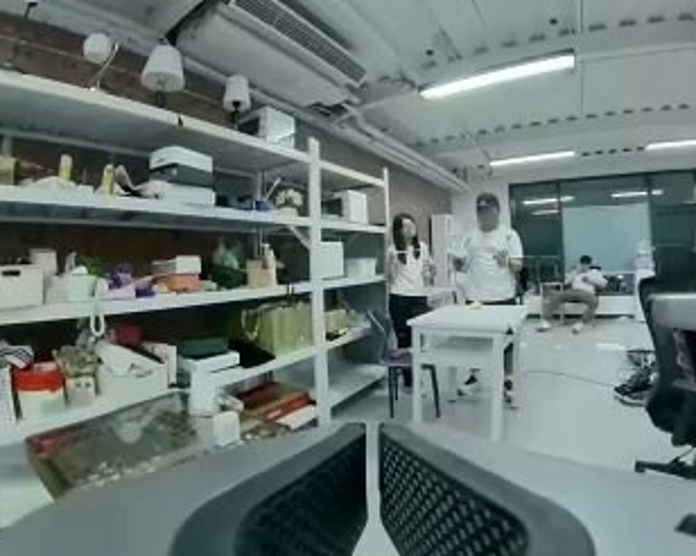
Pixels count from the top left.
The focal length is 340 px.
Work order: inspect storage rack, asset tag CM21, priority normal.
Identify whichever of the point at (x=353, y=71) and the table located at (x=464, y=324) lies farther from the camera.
Comparing how far the point at (x=353, y=71) and the table located at (x=464, y=324) are from the camera, the farther is the point at (x=353, y=71).
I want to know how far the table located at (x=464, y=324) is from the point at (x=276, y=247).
The vector from the table located at (x=464, y=324) to the point at (x=276, y=247) has a length of 5.0 ft.
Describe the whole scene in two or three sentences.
White shelving filled with boxes, containers and assorted items lines the left side of a room with a pale floor and ceiling strip lights. Two people in white tops stand near a small white table, and another person sits in the background by the windows. Dark mesh-like gripper parts are visible at the bottom of the view.
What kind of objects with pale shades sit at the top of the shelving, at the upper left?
Lamps are at the top of the shelving.
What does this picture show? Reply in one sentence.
It shows a bright indoor room with cluttered white shelves on the left and a few people farther back.
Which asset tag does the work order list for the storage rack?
CM21
